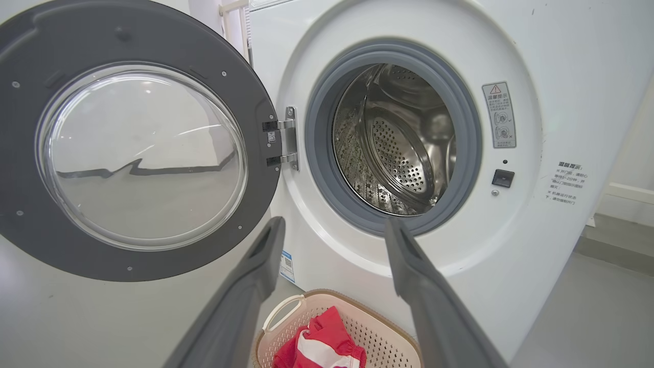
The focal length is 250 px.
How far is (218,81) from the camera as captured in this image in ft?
1.305

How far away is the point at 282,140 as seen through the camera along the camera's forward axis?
0.508 m

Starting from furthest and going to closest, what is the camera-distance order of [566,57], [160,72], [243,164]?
[243,164], [160,72], [566,57]

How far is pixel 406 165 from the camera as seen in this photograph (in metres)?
0.711

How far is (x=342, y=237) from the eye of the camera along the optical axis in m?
0.537

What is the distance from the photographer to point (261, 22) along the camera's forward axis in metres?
0.459

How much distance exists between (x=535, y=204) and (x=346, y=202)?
12.24 inches

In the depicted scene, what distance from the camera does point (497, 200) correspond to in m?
0.320

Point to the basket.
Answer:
[286,312]

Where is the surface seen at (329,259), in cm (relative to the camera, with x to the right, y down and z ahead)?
(1.6, 17.3, 56.0)

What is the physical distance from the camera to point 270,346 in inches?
18.13

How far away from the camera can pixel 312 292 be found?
0.532 m

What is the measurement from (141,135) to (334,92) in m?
0.310

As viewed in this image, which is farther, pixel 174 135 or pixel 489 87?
pixel 174 135

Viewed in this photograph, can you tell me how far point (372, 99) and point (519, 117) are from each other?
42.1 centimetres

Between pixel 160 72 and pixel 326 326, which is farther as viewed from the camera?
pixel 326 326

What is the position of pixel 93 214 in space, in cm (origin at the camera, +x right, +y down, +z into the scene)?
(-33.0, 4.5, 35.0)

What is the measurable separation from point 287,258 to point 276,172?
27.3 centimetres
